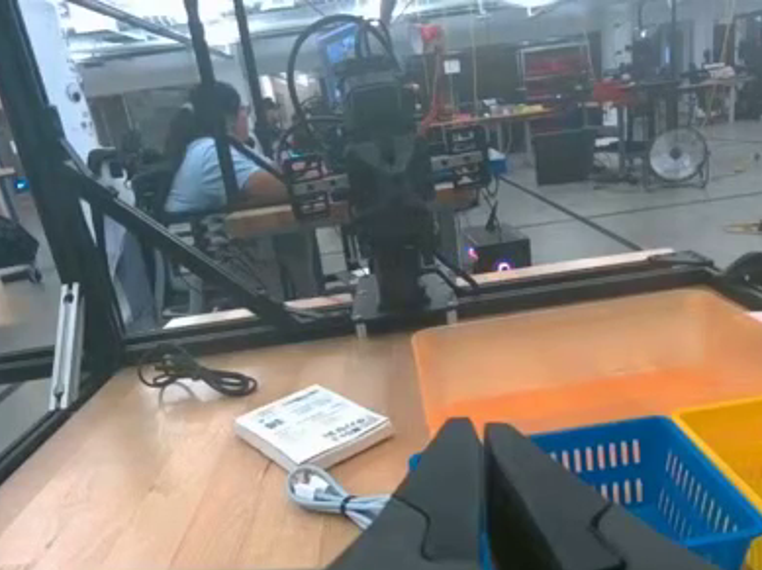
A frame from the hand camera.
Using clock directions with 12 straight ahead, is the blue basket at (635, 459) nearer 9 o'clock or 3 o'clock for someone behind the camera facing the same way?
3 o'clock
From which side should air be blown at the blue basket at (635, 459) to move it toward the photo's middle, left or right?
right
